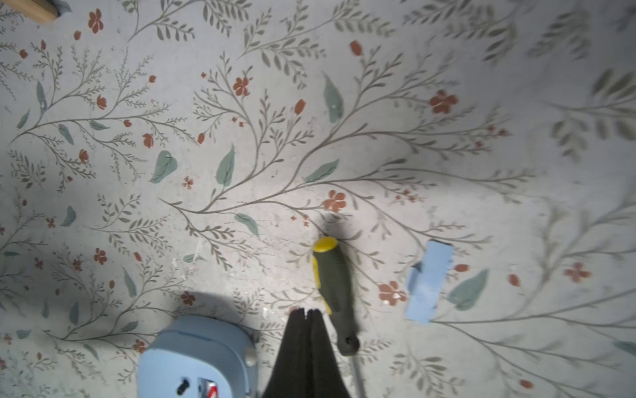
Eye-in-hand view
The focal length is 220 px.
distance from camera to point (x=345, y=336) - 160 millimetres
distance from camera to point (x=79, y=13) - 193 millimetres
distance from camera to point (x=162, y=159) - 195 millimetres
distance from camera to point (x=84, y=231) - 229 millimetres
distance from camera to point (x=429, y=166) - 148 millimetres
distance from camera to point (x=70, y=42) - 199 millimetres
